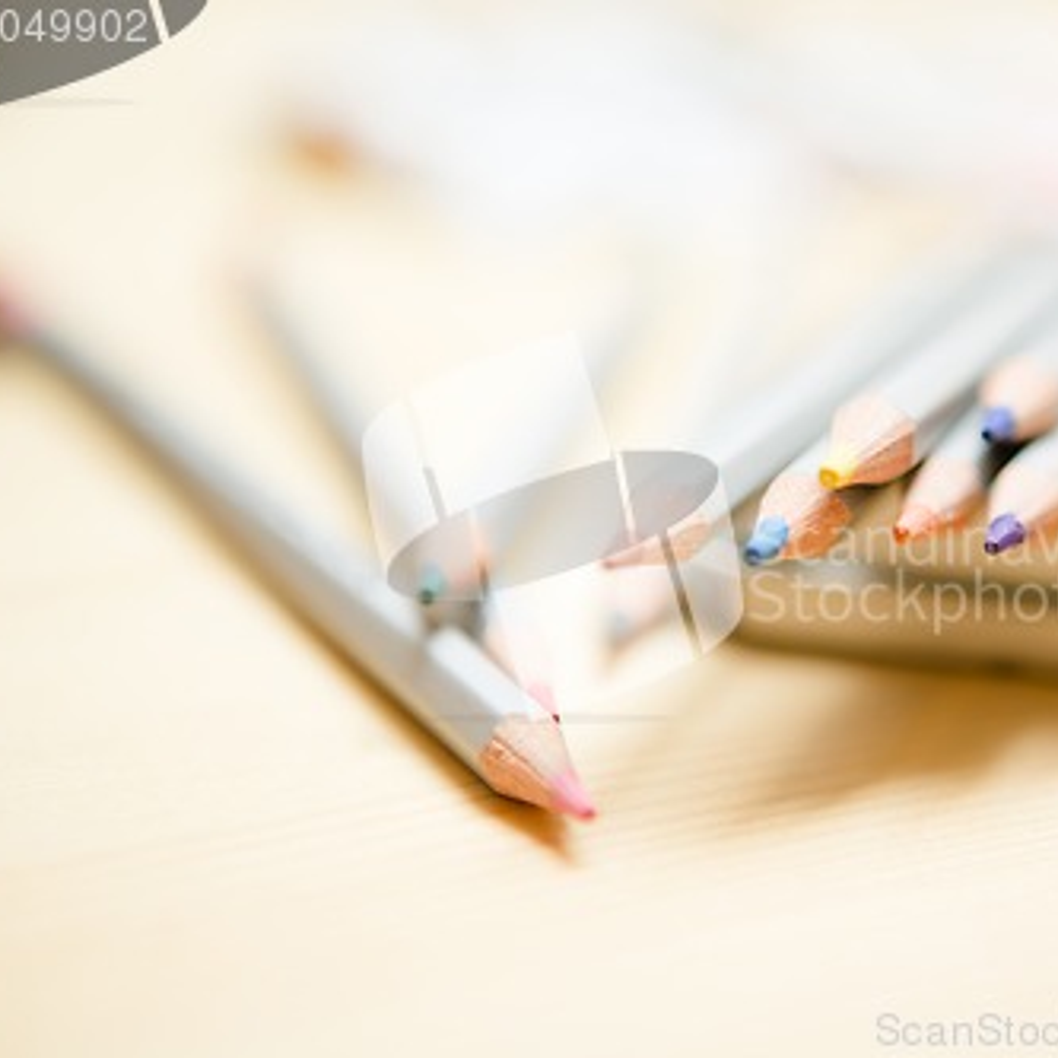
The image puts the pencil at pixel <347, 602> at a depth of 27.5cm.
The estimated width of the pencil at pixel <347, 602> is 0.9cm.
